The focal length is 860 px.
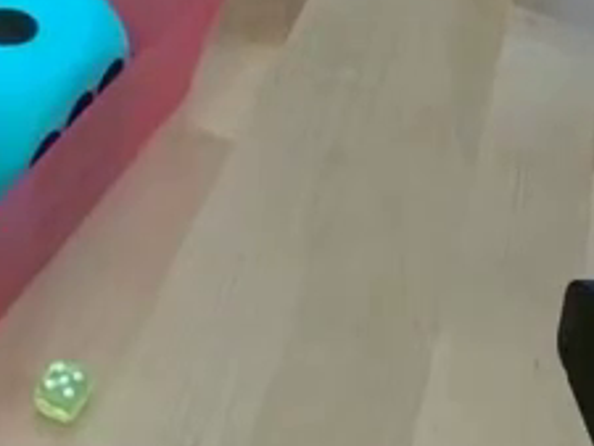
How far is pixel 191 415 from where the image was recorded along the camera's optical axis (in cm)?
26.5

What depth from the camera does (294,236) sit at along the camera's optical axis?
315 millimetres

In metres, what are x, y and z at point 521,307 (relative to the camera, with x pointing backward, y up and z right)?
(-0.319, -0.029, 0.077)

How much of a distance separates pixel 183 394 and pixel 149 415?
13 millimetres

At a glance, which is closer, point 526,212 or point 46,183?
point 46,183

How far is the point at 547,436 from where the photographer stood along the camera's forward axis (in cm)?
28.9

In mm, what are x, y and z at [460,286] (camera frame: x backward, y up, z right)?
(-319, -22, 56)

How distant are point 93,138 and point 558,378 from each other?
0.568ft

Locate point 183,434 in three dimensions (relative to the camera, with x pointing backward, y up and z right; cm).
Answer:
(-26.1, -6.4, -3.5)

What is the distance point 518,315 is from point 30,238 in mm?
172

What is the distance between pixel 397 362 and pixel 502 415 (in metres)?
0.036

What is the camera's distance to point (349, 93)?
0.367 meters

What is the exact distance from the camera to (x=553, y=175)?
36.3 cm

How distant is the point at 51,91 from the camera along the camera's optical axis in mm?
219

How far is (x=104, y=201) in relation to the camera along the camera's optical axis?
0.998 ft

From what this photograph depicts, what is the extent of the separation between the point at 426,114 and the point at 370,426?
14.6cm

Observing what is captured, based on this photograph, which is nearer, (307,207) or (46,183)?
(46,183)

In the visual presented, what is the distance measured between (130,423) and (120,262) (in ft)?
0.193

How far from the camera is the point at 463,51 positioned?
15.71 inches

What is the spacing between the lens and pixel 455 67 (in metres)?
0.392

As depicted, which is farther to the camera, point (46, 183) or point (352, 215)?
point (352, 215)
